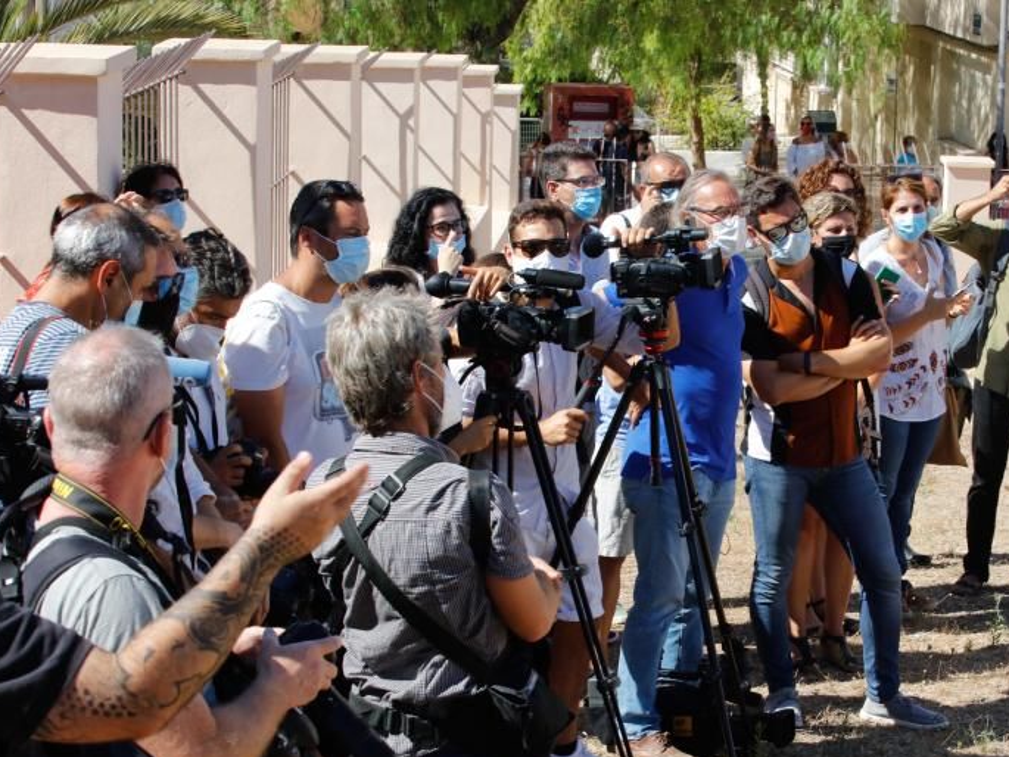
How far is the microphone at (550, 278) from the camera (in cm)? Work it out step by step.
Opposite edges: (515, 275), (585, 282)
Real span across the view ≈ 19.7 cm
Apparent span = √((585 - 515)² + (282 - 275)²) = 70 px
Focal length ≈ 1840 px
Distance from the camera = focal length × real span / apparent span = 1840 × 19.7 / 70 = 517.8 cm
